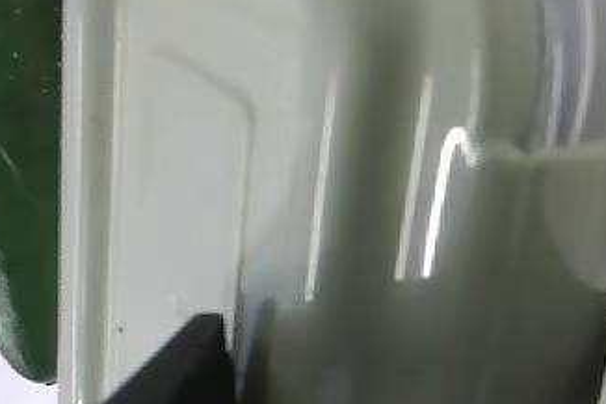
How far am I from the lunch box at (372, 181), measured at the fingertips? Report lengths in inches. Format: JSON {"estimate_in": 1.4}
